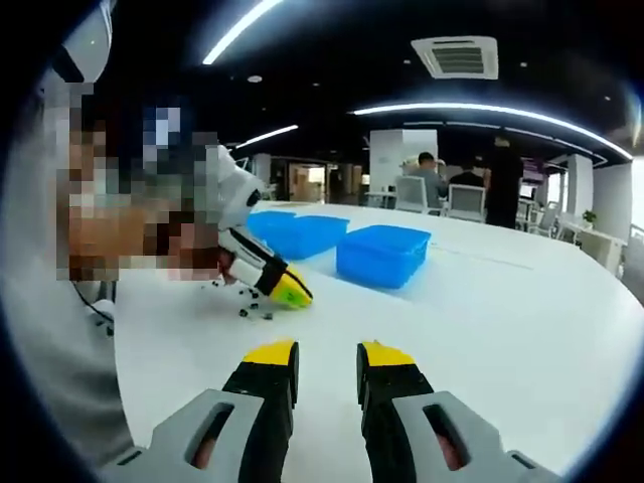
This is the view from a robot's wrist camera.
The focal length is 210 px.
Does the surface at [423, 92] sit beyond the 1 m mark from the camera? yes
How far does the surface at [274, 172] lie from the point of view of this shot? 4.5 m
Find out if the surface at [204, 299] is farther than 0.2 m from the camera yes
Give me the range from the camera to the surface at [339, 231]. 0.5 m
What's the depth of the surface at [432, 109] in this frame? 3.3 m
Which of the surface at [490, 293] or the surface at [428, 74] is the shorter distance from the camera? the surface at [490, 293]
